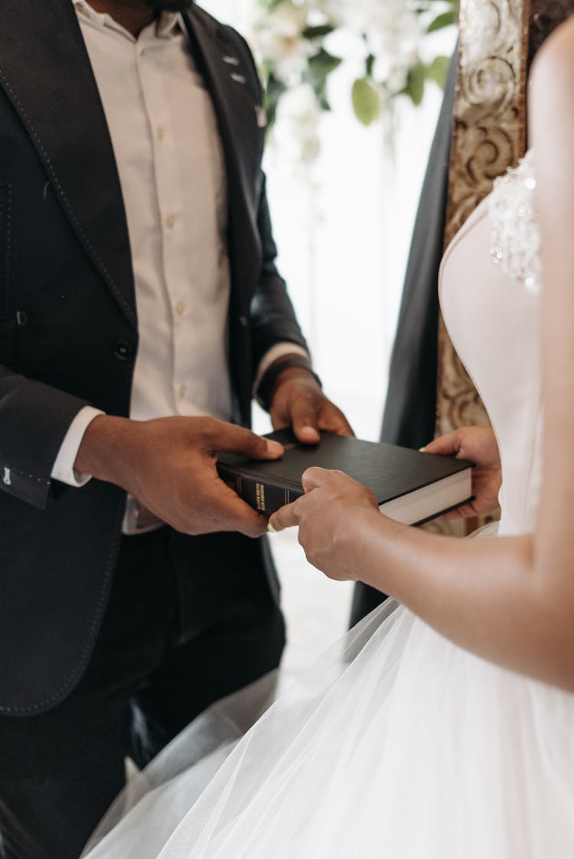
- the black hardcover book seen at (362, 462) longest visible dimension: 8 inches
